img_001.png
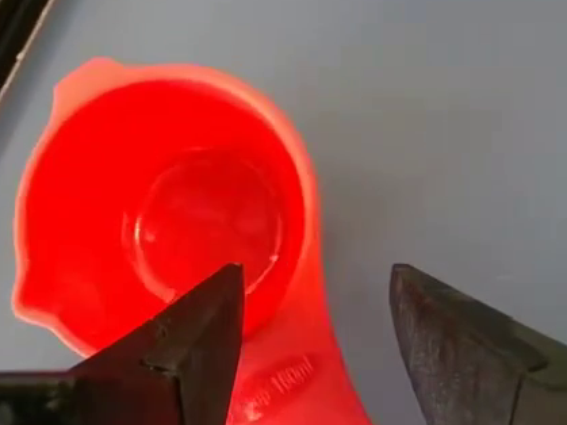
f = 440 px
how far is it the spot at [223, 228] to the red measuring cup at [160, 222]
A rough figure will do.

2 cm

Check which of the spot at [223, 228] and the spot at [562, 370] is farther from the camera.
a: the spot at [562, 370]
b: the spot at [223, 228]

b

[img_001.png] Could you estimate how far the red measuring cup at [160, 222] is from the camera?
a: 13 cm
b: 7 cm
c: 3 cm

a

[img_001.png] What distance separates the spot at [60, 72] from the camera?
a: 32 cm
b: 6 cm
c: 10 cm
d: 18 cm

d

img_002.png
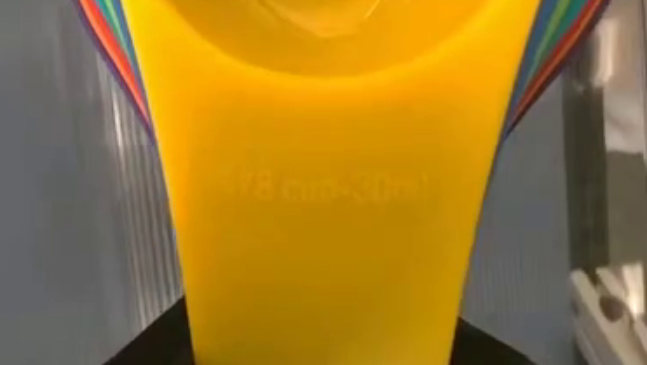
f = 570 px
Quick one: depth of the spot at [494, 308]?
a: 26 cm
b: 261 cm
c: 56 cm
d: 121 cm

a

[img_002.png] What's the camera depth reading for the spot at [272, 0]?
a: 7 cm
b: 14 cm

a

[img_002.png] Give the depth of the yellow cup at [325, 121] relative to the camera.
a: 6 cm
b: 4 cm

a

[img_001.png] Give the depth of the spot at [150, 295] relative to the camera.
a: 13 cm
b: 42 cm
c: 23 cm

a

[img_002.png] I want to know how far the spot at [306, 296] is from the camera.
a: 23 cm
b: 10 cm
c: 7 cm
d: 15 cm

c

